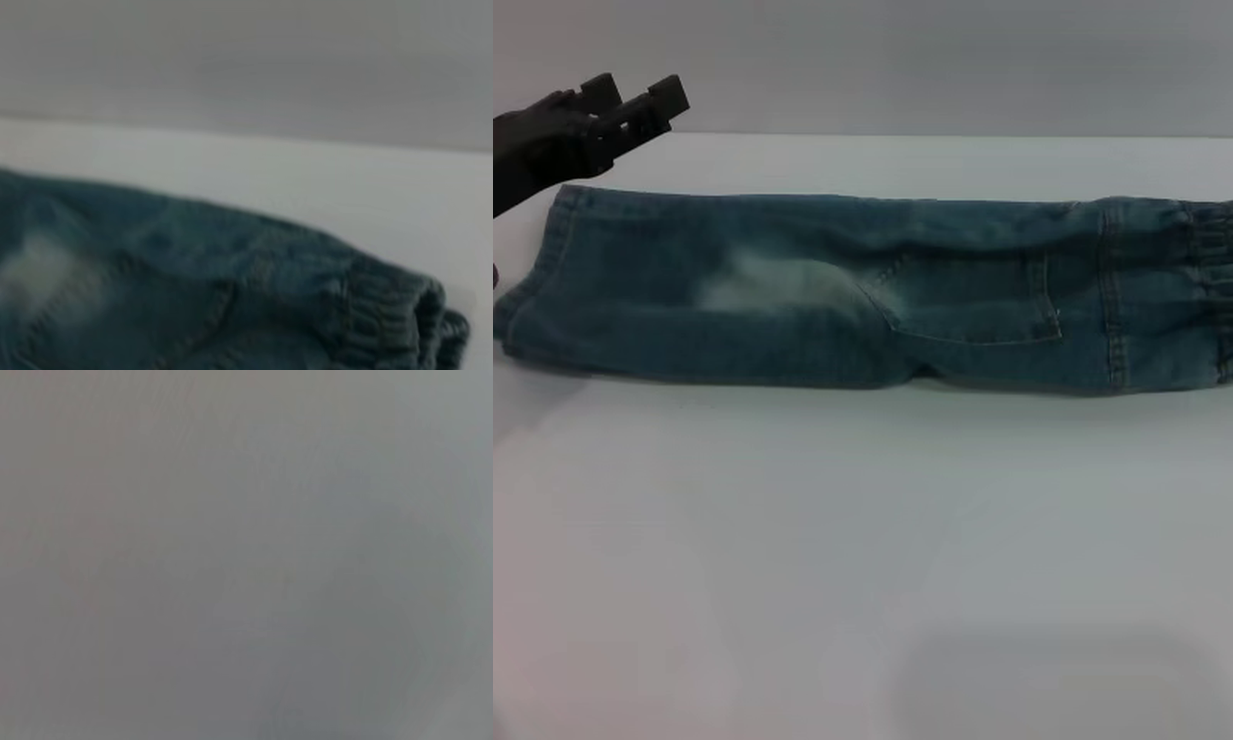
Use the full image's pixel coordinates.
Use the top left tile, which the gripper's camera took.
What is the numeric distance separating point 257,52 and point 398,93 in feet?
0.339

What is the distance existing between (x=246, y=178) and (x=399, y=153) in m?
0.127

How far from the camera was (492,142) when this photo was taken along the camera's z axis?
36.0 cm

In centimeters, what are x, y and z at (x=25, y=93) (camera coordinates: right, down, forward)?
(-24.9, -10.3, 59.6)

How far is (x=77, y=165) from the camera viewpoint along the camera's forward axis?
0.539 meters

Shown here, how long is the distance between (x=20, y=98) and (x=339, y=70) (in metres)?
0.415

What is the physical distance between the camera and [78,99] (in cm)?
55.8

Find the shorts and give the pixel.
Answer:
(153, 299)

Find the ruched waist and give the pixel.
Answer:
[400,325]

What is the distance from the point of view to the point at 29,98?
1.975 ft

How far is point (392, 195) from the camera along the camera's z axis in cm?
37.4

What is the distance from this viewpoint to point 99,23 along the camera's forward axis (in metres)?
0.422

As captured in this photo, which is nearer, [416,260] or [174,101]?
[416,260]

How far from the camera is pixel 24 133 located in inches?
24.22

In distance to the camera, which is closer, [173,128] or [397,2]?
[397,2]

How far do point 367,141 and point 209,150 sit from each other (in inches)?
5.83

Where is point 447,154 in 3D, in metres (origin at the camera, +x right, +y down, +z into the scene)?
(0.148, -0.022, 0.379)

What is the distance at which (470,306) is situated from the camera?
0.306 m

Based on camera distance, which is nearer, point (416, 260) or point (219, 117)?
point (416, 260)
